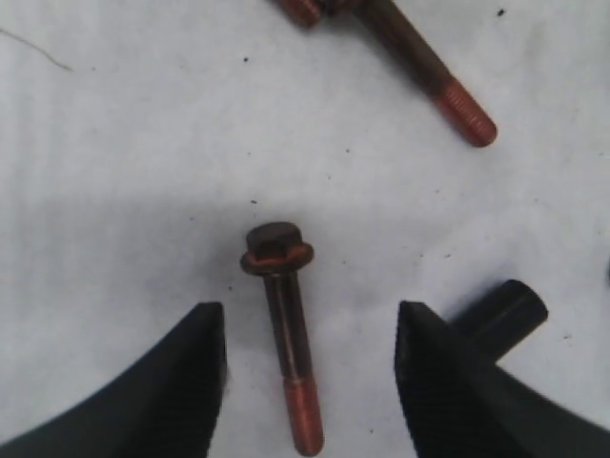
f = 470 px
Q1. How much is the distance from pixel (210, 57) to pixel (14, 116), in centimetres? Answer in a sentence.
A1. The distance is about 4.7 centimetres.

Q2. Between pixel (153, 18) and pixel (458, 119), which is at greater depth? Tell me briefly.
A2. Farther: pixel (458, 119)

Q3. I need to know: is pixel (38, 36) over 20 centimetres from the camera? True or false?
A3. false

